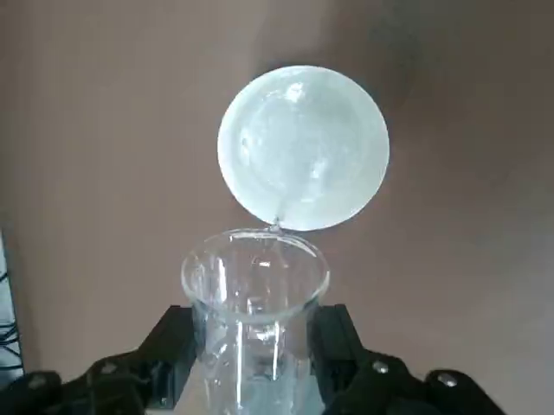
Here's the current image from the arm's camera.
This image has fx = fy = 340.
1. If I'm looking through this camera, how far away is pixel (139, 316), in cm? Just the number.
38.9
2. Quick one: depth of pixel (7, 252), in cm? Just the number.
36.6
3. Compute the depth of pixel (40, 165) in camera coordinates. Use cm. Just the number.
31.1
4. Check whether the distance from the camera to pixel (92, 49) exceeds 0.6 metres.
Nope
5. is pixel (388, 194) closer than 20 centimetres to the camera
Nope
